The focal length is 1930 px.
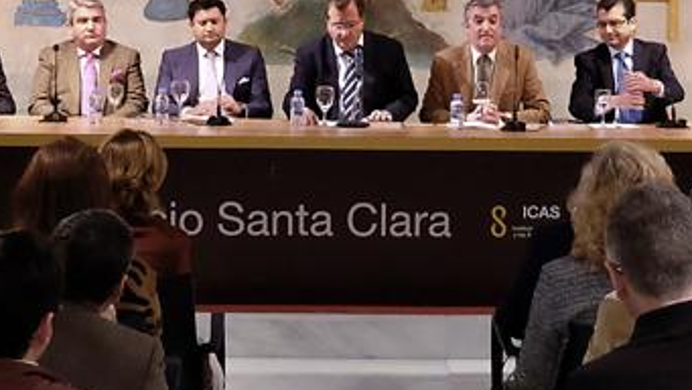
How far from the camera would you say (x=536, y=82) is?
8.93 m

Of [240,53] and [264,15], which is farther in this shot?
[264,15]

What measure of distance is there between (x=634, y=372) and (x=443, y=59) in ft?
19.4

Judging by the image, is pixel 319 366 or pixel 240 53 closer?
pixel 319 366

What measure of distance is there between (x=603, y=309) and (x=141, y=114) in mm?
4995

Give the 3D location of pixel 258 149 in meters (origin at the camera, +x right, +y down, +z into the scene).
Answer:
(-0.33, -0.17, 7.31)

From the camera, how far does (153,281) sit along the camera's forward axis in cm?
467

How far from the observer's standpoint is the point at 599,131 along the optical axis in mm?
7705

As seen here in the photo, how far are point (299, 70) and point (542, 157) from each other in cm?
168

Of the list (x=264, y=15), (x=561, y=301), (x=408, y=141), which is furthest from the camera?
(x=264, y=15)

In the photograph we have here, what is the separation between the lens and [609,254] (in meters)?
3.32

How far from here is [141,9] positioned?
421 inches

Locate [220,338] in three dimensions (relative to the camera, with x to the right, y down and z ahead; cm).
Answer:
(-35, 40, 542)

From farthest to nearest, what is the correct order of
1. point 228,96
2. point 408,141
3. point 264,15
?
point 264,15, point 228,96, point 408,141

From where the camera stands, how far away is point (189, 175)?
733 cm

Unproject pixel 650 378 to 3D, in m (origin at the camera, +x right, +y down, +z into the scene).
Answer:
(0.48, 0.29, 3.05)

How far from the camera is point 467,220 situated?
24.3 feet

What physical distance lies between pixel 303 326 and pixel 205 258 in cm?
57

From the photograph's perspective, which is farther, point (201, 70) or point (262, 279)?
point (201, 70)

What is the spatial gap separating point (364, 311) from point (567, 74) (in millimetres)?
3768

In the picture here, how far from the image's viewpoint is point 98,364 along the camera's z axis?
12.3 ft

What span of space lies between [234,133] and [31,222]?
2554 mm

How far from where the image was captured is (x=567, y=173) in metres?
7.40
